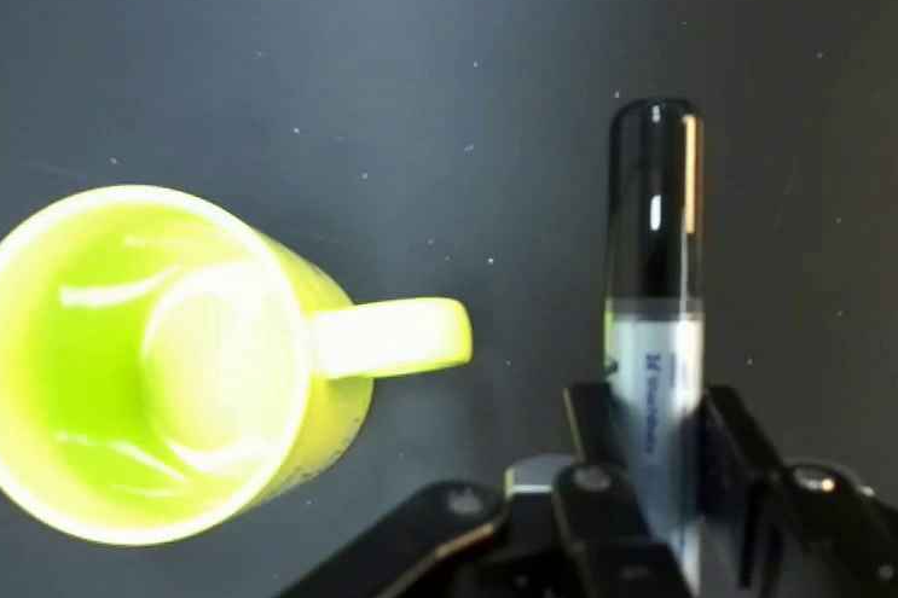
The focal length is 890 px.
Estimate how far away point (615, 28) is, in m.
0.309
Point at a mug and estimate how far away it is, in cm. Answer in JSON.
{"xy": [132, 377], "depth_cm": 29.1}
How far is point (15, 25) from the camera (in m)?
0.315
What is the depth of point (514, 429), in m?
0.305
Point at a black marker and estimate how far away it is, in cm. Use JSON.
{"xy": [653, 218], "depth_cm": 16.1}
